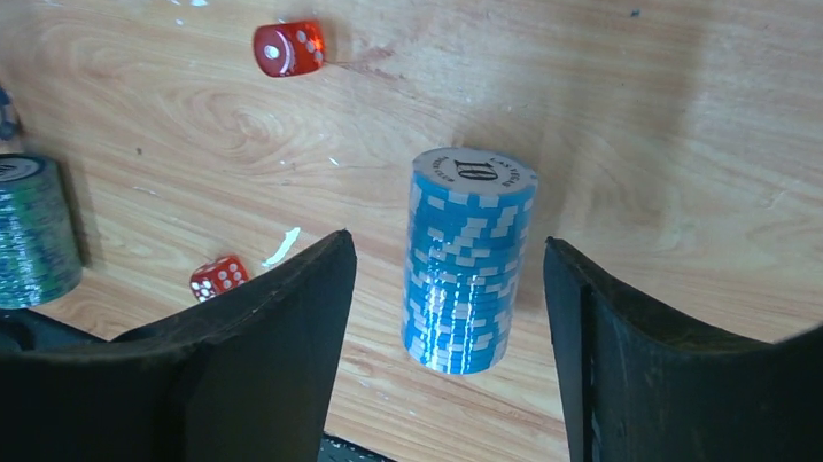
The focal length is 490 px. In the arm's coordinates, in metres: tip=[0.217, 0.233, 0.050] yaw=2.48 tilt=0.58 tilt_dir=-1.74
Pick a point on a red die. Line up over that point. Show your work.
Red die: at (216, 278)
Where the gripper would land: (447, 243)
Gap right in the picture ≈ -0.122 m
Gap up in the picture ≈ -0.048 m
Picture right, in the arm's axes = (cos(yaw), sin(yaw)) = (cos(2.48), sin(2.48)) = (-0.789, 0.614)
Picture up, in the arm's axes = (-sin(yaw), cos(yaw)) = (-0.614, -0.789)
Move = gap right * picture right + gap up * picture up = -0.122 * (-0.789, 0.614) + (-0.048) * (-0.614, -0.789) = (0.126, -0.037) m
New position = tip + move = (0.217, 0.233) + (0.126, -0.037) = (0.343, 0.196) m
Length of the move = sqrt(0.126^2 + (-0.037)^2) = 0.131 m
Lined up before the move (within 0.02 m)? 0.131 >= 0.02, so no
